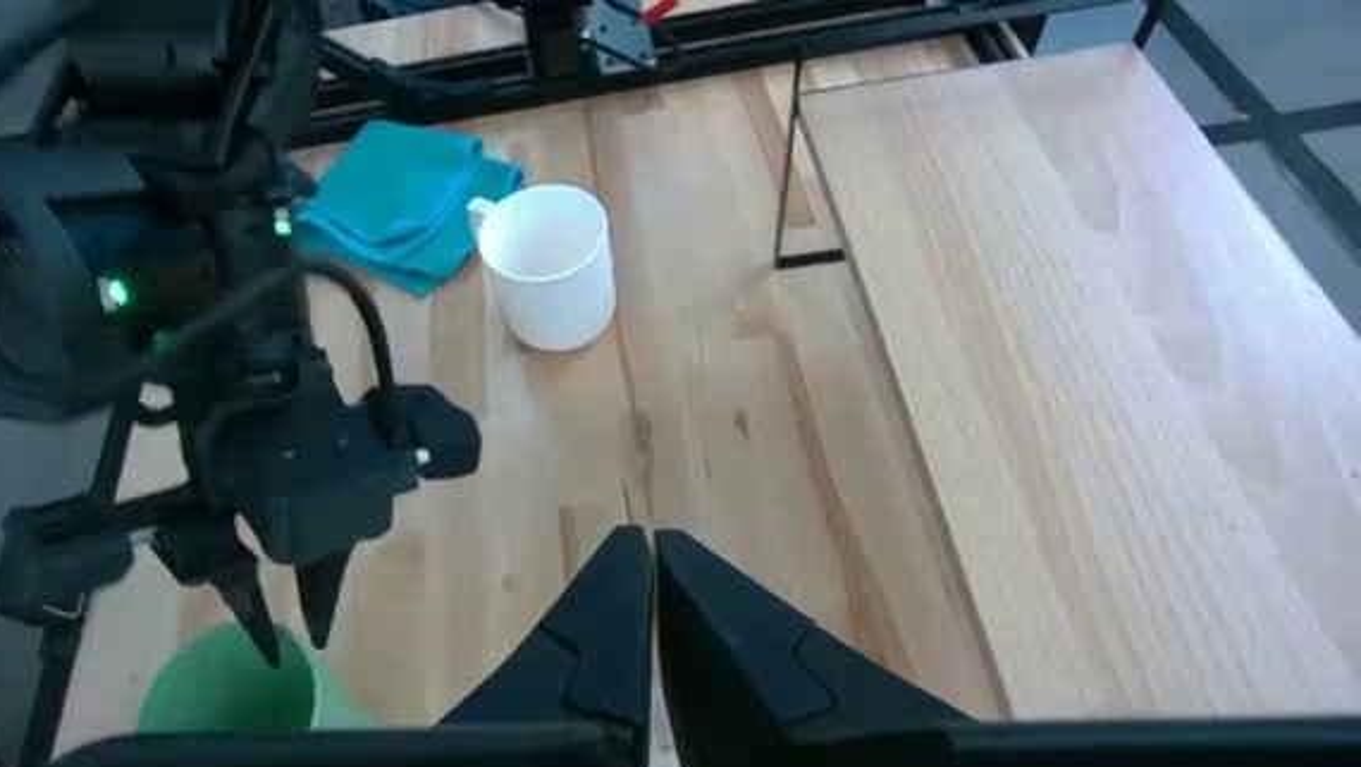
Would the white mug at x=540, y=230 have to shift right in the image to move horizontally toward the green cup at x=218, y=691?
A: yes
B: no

B

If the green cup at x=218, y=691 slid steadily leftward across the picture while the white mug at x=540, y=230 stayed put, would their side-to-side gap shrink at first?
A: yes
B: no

B

